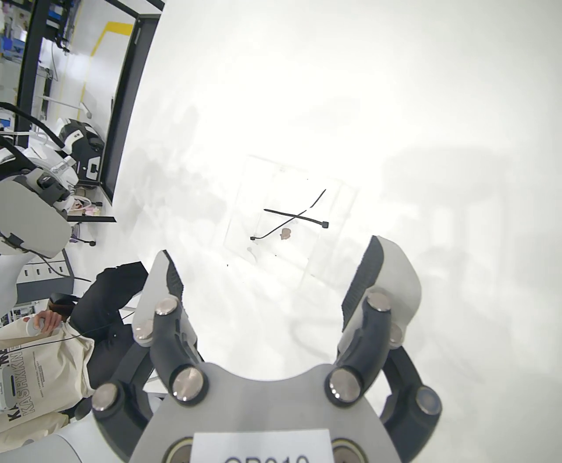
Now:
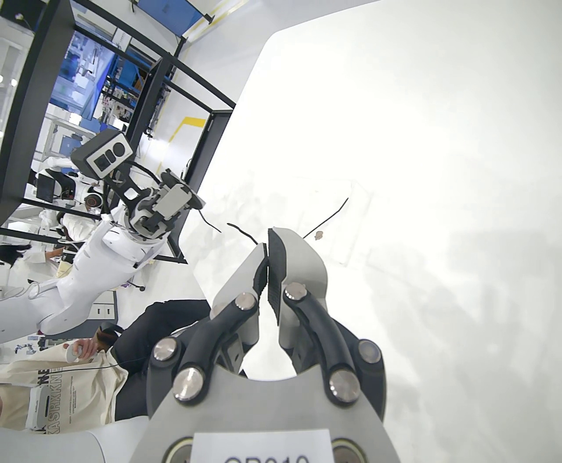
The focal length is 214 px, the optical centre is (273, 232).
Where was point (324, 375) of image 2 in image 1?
on the gripper
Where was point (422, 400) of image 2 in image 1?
hidden
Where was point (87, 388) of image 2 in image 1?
[53, 361]
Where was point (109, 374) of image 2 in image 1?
[74, 344]
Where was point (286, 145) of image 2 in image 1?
[240, 90]
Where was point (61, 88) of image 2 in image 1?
out of view
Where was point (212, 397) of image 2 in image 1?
on the gripper
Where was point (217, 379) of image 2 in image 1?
on the gripper
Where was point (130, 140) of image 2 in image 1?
[23, 70]
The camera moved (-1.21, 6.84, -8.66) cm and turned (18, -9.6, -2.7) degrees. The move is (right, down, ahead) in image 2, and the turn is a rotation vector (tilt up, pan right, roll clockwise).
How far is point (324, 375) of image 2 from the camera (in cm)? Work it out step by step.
Match in image 1: it moves with the camera, so can't triangulate
Depth by eye ≈ 6.0 cm
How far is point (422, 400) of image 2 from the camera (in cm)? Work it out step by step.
Match in image 1: hidden, so can't triangulate
Depth by eye ≈ 17.4 cm
